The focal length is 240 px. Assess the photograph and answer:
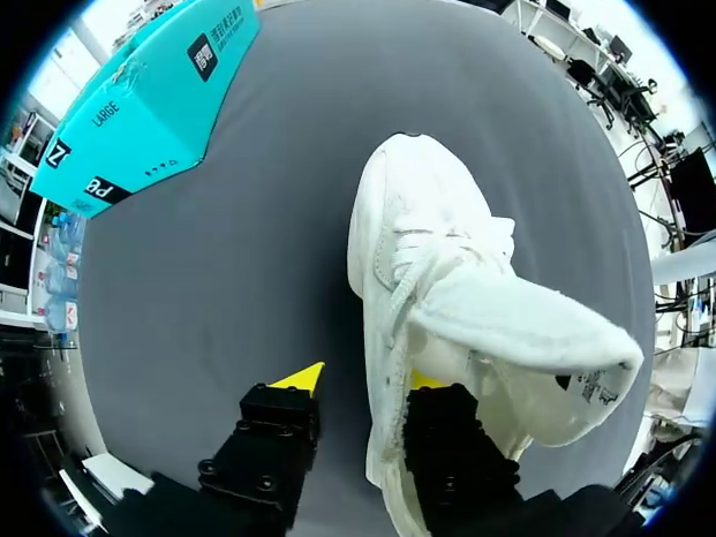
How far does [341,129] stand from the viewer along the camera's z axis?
0.208 meters

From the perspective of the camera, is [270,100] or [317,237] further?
[270,100]

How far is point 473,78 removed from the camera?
9.02 inches

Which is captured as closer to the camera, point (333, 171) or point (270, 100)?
point (333, 171)

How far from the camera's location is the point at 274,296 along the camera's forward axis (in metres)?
0.181

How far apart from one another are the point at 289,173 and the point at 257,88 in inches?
6.41

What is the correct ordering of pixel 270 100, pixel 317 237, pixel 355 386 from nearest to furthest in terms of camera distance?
pixel 355 386 → pixel 317 237 → pixel 270 100

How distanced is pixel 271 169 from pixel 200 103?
13.6 cm

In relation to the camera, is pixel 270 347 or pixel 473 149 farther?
pixel 473 149

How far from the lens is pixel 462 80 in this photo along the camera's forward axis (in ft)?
0.746

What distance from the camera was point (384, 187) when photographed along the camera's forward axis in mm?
114

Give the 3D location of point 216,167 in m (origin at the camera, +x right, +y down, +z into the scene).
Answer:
(-0.146, -0.104, 0.205)

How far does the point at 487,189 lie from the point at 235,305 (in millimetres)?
243

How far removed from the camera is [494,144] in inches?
8.09

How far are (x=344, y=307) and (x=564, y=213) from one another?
254 mm

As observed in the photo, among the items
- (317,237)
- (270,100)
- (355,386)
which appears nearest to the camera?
(355,386)

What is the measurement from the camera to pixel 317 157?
0.203m

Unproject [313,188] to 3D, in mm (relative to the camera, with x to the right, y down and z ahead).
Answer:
(-38, -68, 197)

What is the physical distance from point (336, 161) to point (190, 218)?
0.498 feet

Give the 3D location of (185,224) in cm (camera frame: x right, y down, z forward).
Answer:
(-17.1, -4.5, 19.4)

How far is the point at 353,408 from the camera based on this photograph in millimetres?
164

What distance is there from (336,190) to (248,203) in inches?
3.12

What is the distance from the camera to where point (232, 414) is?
6.40 inches
